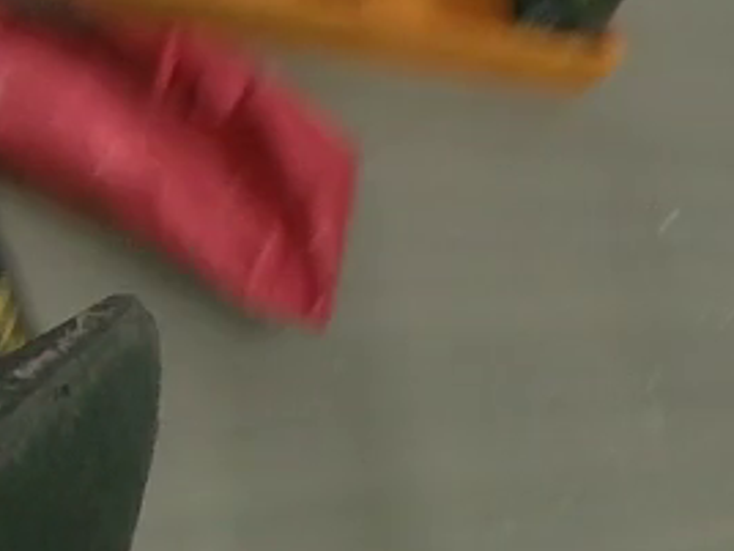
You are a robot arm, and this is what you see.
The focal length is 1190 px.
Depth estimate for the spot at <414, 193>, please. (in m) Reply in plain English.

In camera coordinates, the spot at <414, 193> has a depth of 0.659 m.

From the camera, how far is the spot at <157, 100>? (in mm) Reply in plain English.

The depth of the spot at <157, 100> is 534 mm.

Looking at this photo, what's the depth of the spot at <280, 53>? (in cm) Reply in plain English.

The estimated depth of the spot at <280, 53> from the camera is 64.2 cm.

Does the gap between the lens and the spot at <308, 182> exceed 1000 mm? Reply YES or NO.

NO

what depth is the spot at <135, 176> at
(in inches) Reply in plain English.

The spot at <135, 176> sits 20.0 in from the camera.

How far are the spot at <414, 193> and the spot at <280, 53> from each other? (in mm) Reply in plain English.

The distance separating the spot at <414, 193> and the spot at <280, 53> is roughly 106 mm.

